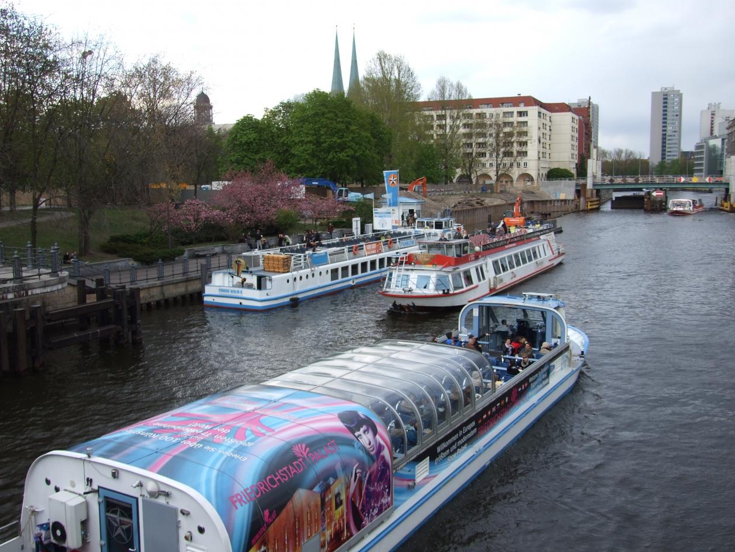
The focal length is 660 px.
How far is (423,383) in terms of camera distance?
547 inches

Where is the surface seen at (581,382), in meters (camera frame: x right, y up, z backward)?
(7.86, -3.91, -24.04)

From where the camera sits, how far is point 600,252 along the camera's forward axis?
205 ft

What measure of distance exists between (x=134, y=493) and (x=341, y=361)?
647 centimetres

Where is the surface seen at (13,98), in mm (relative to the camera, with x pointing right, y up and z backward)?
(-20972, 10504, -38811)

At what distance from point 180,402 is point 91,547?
12.7 m

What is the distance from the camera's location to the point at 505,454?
1790 cm

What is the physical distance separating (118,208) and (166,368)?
3765 centimetres

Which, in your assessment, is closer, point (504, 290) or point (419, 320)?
point (419, 320)

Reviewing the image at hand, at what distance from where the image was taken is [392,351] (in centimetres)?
1576

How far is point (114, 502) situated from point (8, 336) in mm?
18746

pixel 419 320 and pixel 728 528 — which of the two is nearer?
pixel 728 528

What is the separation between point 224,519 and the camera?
8.54m

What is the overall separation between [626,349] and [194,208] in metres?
38.5

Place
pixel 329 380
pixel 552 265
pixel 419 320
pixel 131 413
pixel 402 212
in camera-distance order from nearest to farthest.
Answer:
pixel 329 380
pixel 131 413
pixel 419 320
pixel 552 265
pixel 402 212

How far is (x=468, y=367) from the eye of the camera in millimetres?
15727

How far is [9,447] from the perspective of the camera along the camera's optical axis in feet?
60.9

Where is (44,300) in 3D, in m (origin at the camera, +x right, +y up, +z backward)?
(-14.55, -1.12, -29.55)

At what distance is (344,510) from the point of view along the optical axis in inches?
418

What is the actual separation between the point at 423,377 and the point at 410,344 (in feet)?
8.56

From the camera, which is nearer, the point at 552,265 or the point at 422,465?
the point at 422,465

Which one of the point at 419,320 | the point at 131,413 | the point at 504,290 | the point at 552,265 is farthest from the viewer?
the point at 552,265

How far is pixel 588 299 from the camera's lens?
131 feet
